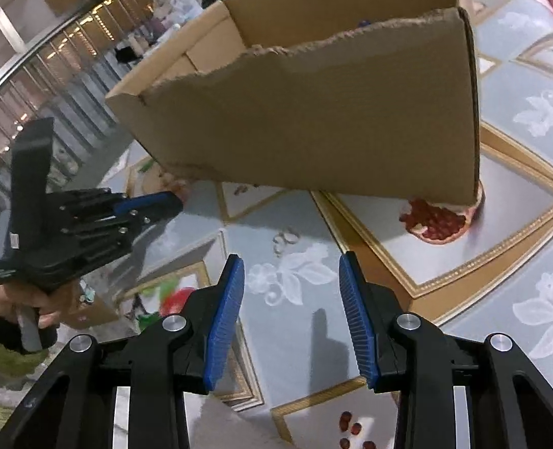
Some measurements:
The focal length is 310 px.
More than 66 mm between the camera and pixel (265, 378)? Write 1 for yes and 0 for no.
1
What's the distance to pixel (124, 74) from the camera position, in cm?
222.2 cm.
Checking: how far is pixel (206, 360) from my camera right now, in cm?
6.9 cm.
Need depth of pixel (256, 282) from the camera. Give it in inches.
7.7 in.
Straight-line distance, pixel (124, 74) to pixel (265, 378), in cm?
278.5 cm.
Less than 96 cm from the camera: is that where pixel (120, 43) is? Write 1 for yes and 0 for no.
0
